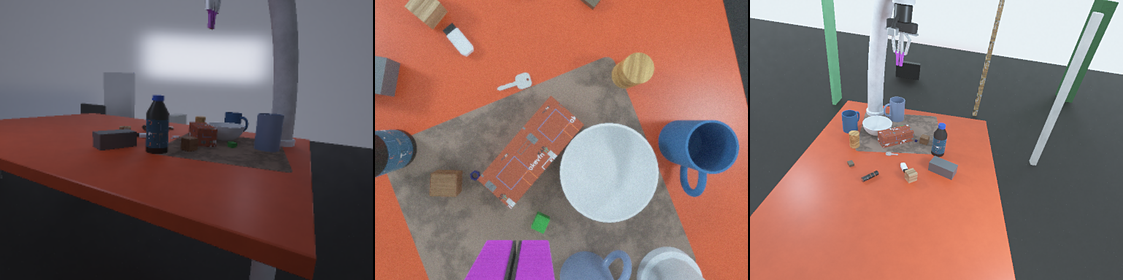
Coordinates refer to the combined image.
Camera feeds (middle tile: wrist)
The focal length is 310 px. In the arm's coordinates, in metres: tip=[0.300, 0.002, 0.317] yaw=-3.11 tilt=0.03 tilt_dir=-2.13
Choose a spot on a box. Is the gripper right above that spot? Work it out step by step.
Box: at (531, 152)
Where the gripper would land: (533, 156)
Gap right in the picture ≈ -0.003 m
Gap up in the picture ≈ 0.007 m
Picture right, in the arm's axes = (cos(yaw), sin(yaw)) = (cos(-3.11), sin(-3.11)) = (-1.000, -0.032)
Picture up, in the arm's axes = (-sin(yaw), cos(yaw)) = (0.032, -1.000)
Move = gap right · picture right + gap up · picture up = -0.003 · (-1.000, -0.032) + 0.007 · (0.032, -1.000) = (0.003, -0.007) m
Target = tip + move = (0.300, 0.002) + (0.003, -0.007) = (0.303, -0.005) m
Length of the move = √(0.003² + (-0.007)²) = 0.008 m
Lined up (within 0.02 m)? 0.008 < 0.02, so yes
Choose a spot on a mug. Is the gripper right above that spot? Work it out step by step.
Mug: at (593, 278)
Where the gripper would land: (533, 156)
Gap right in the picture ≈ 0.074 m
Gap up in the picture ≈ -0.145 m
Picture right, in the arm's axes = (cos(yaw), sin(yaw)) = (cos(-3.11), sin(-3.11)) = (-1.000, -0.032)
Picture up, in the arm's axes = (-sin(yaw), cos(yaw)) = (0.032, -1.000)
Move = gap right · picture right + gap up · picture up = 0.074 · (-1.000, -0.032) + (-0.145) · (0.032, -1.000) = (-0.079, 0.143) m
Target = tip + move = (0.300, 0.002) + (-0.079, 0.143) = (0.221, 0.145) m
Length of the move = √((-0.079)² + 0.143²) = 0.163 m
Lined up (within 0.02 m)? 0.163 ≥ 0.02, so no
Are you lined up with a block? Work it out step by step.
Block: at (540, 221)
Where the gripper would land: (533, 156)
Gap right in the picture ≈ 0.010 m
Gap up in the picture ≈ -0.097 m
Picture right, in the arm's axes = (cos(yaw), sin(yaw)) = (cos(-3.11), sin(-3.11)) = (-1.000, -0.032)
Picture up, in the arm's axes = (-sin(yaw), cos(yaw)) = (0.032, -1.000)
Move = gap right · picture right + gap up · picture up = 0.010 · (-1.000, -0.032) + (-0.097) · (0.032, -1.000) = (-0.013, 0.097) m
Target = tip + move = (0.300, 0.002) + (-0.013, 0.097) = (0.287, 0.099) m
Length of the move = √((-0.013)² + 0.097²) = 0.098 m
Lined up (within 0.02 m)? 0.098 ≥ 0.02, so no
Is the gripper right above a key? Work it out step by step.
Key: at (518, 82)
Where the gripper would land: (533, 156)
Gap right in the picture ≈ -0.022 m
Gap up in the picture ≈ 0.105 m
Picture right, in the arm's axes = (cos(yaw), sin(yaw)) = (cos(-3.11), sin(-3.11)) = (-1.000, -0.032)
Picture up, in the arm's axes = (-sin(yaw), cos(yaw)) = (0.032, -1.000)
Move = gap right · picture right + gap up · picture up = -0.022 · (-1.000, -0.032) + 0.105 · (0.032, -1.000) = (0.025, -0.104) m
Target = tip + move = (0.300, 0.002) + (0.025, -0.104) = (0.325, -0.102) m
Length of the move = √(0.025² + (-0.104)²) = 0.107 m
Lined up (within 0.02 m)? 0.107 ≥ 0.02, so no
